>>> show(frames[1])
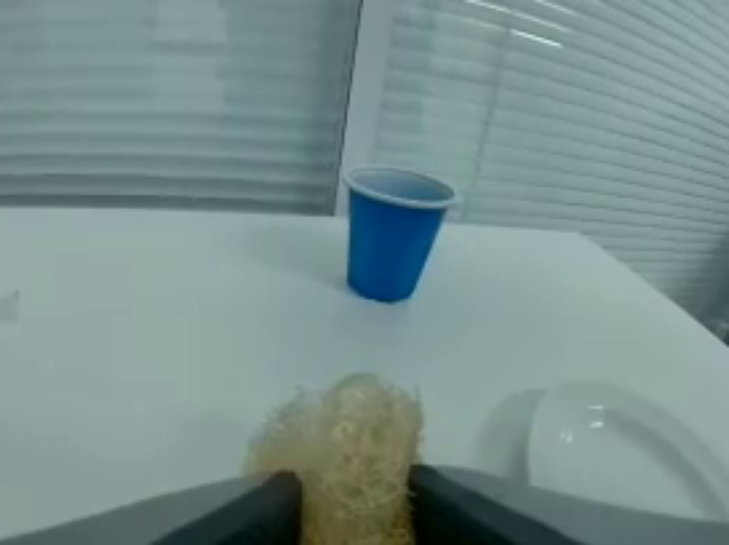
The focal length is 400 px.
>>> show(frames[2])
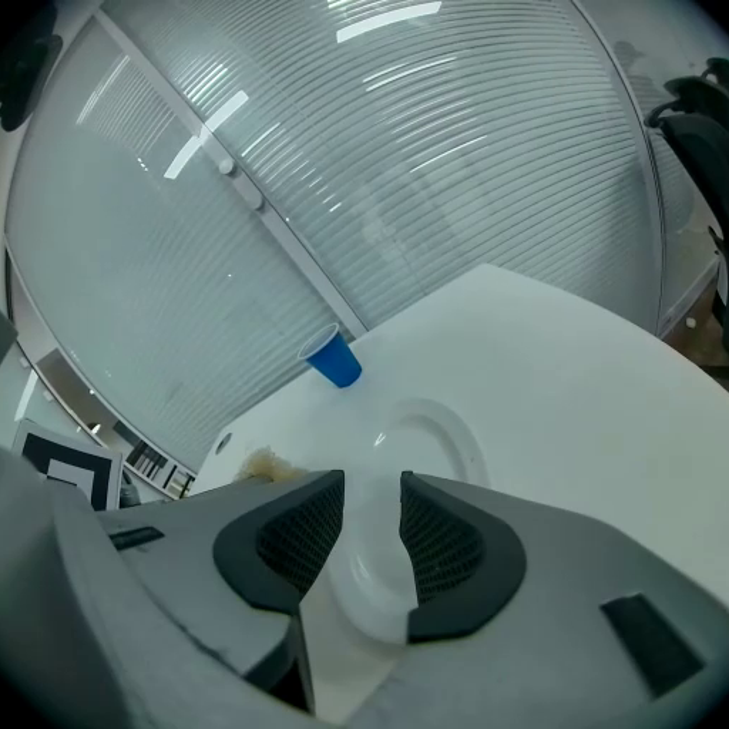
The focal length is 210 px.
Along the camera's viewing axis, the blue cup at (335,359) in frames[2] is 0.281 meters out.
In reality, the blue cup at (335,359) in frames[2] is 0.054 meters wide.
